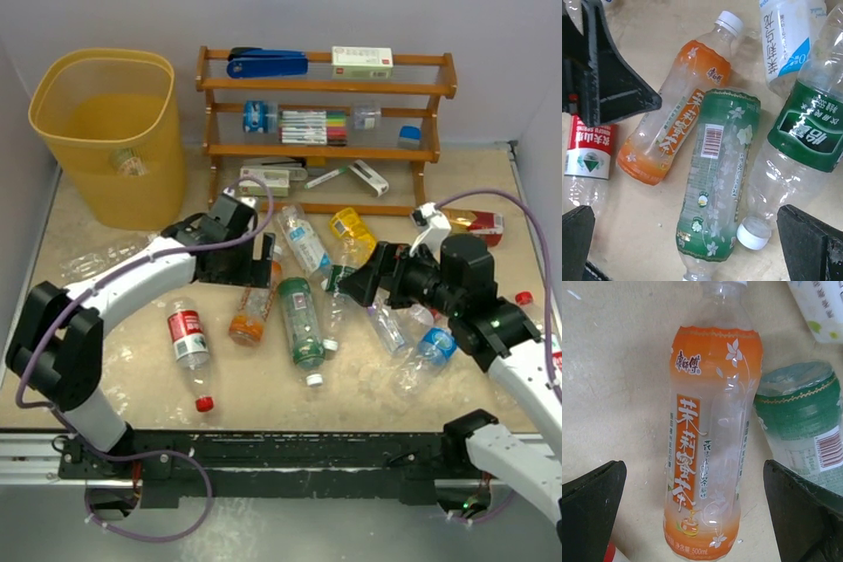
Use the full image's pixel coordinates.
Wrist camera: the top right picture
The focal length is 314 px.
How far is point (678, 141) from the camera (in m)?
0.38
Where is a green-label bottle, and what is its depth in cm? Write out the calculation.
Pixel: (718, 170)
Edges: (686, 187), (739, 198)
Apparent span = √((739 - 686)² + (198 - 187)²) = 54 px
Real span ≈ 5.6 cm
Depth = focal length × real span / apparent span = 314 × 5.6 / 54 = 32.6 cm
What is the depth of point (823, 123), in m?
0.23
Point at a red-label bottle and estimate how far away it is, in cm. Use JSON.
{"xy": [588, 155], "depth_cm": 43.7}
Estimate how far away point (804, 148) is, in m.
0.25
